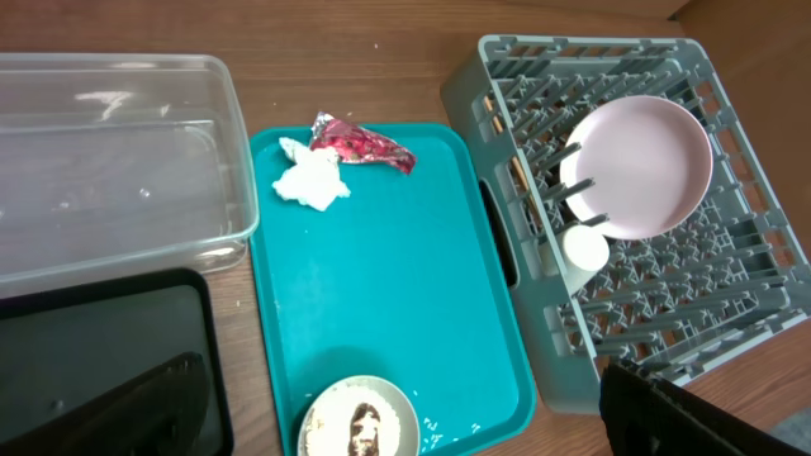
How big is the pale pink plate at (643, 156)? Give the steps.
Real span ≈ 18.1 cm
Edge pixels: (636, 96), (636, 238)
Apparent span = 238 − 96 = 142 px
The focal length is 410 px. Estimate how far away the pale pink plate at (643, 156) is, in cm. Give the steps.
Distance from the camera = focal length × real span ÷ apparent span = 410 × 18.1 ÷ 142 = 52.3 cm
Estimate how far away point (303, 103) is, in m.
0.530
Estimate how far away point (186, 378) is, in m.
0.086
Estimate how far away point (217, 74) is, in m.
0.397
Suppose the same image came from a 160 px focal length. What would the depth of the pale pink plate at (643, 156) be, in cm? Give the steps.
Distance from the camera = focal length × real span ÷ apparent span = 160 × 18.1 ÷ 142 = 20.4 cm
